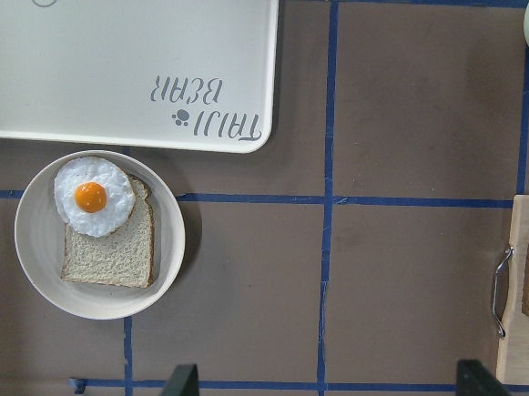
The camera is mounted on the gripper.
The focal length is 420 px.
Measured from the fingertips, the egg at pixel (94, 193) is 40.5 cm away.
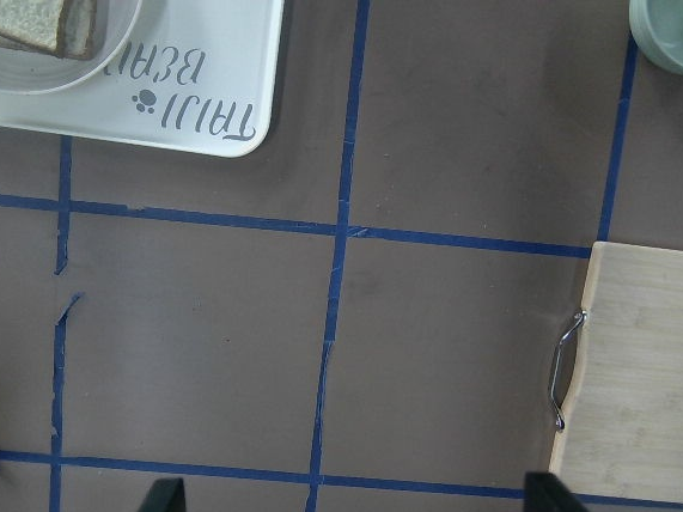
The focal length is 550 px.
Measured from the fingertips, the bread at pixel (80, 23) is 44.0 cm away.
